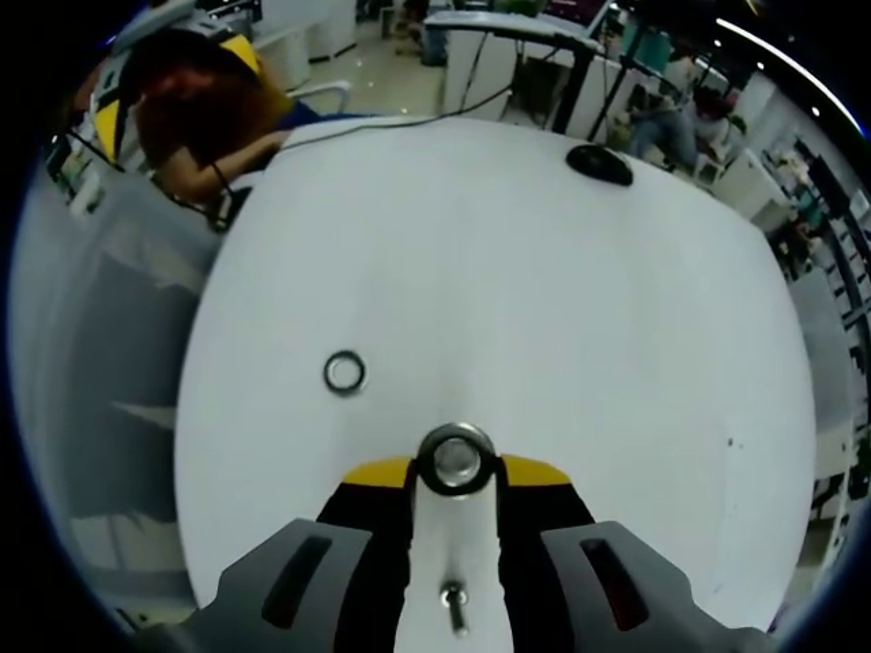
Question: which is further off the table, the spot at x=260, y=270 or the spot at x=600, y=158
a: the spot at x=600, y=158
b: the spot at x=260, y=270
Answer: a

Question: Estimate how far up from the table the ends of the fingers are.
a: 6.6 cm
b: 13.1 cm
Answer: a

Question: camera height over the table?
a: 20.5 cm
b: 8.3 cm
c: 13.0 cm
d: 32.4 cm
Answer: a

